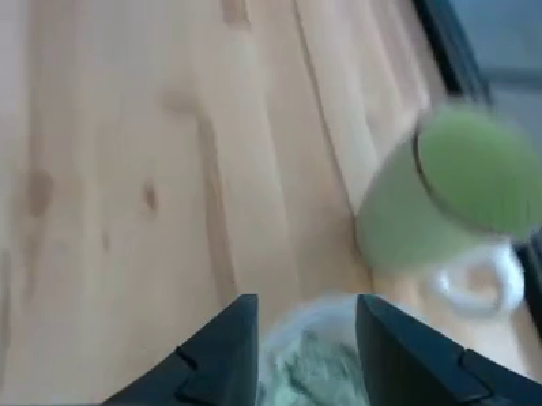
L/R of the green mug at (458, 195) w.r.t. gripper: Right.
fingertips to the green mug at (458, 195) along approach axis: 14.1 centimeters.
